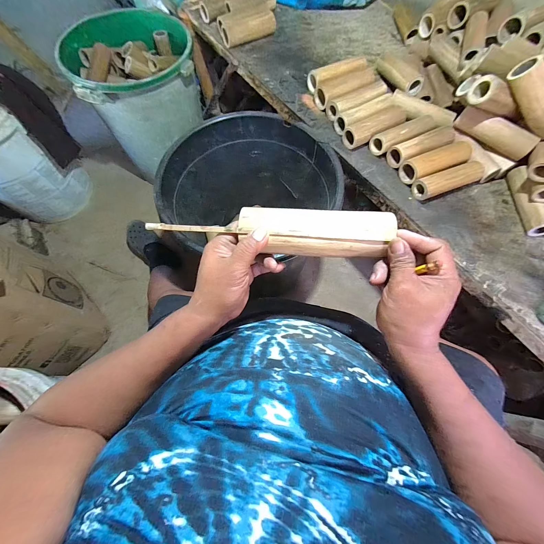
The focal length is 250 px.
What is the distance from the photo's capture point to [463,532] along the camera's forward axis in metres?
0.193

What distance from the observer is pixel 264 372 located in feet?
0.888

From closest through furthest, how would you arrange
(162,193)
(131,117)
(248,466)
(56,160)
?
(248,466)
(162,193)
(131,117)
(56,160)

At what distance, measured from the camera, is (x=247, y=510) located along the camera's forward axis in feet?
0.586

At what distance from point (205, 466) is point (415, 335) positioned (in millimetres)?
227

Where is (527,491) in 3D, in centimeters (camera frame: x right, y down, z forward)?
(23.7, 20.4, 23.3)

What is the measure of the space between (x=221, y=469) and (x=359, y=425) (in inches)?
5.23

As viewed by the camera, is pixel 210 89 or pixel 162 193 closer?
pixel 162 193

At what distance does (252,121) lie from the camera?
2.453 feet

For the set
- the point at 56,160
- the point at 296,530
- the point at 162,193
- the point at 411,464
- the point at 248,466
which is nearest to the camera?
the point at 296,530

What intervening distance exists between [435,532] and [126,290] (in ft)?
3.864

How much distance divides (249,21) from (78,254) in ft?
3.855

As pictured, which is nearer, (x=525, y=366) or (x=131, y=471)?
(x=131, y=471)

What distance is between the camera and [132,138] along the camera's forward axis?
99.2 cm

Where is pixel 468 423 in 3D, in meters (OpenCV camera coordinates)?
(0.199, 0.153, 0.254)

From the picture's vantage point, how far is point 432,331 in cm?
25.7

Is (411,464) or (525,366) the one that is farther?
(525,366)

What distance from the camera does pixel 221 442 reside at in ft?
0.721

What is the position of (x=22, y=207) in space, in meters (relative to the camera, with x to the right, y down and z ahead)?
(-1.078, -0.279, 1.081)

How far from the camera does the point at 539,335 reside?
0.514 metres

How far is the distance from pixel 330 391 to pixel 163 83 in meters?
1.065

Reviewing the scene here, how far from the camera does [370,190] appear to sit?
0.664 metres

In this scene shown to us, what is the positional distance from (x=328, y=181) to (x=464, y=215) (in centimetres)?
34.8
